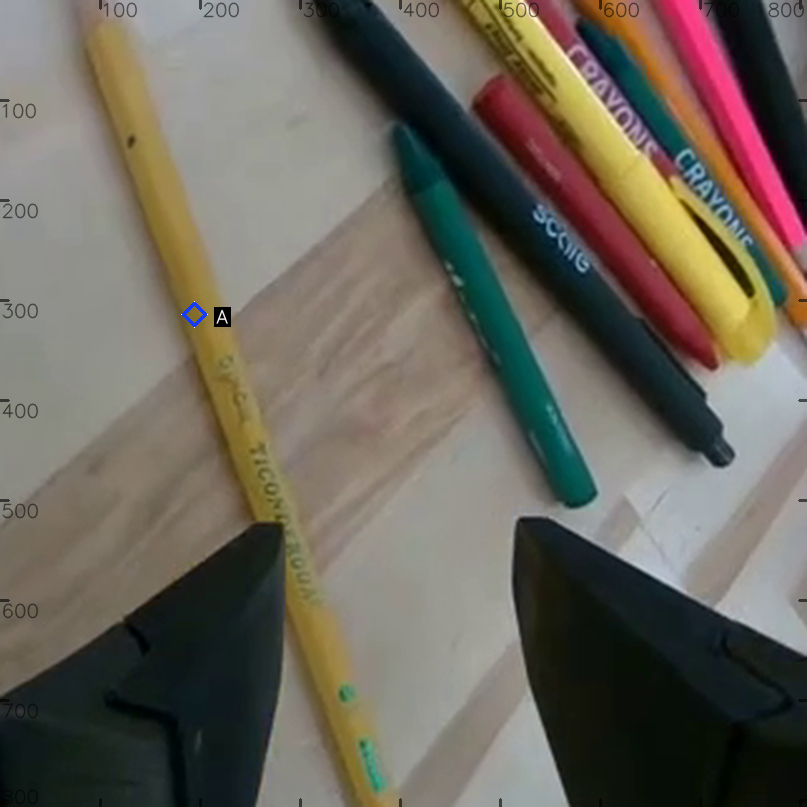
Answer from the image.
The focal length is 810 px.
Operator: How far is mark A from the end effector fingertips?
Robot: 57 mm
